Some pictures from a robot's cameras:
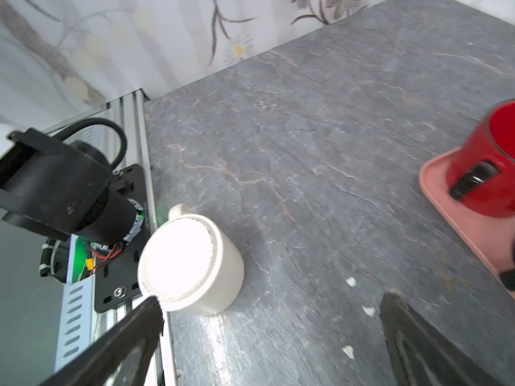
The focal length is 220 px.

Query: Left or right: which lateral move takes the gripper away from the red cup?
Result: left
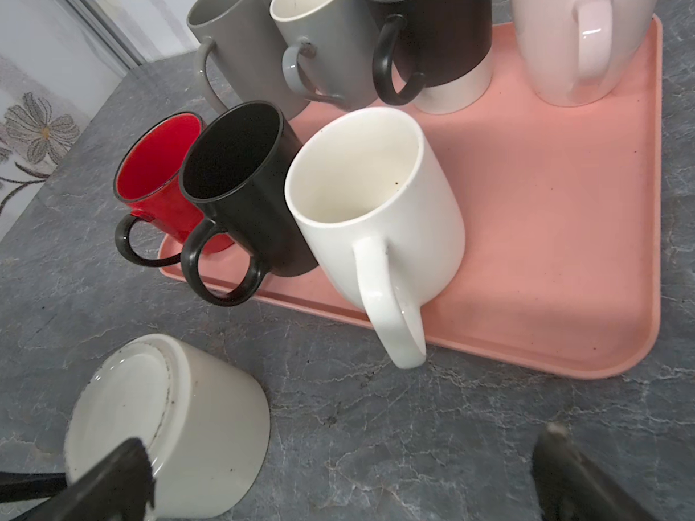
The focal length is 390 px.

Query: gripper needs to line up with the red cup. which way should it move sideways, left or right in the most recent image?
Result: left
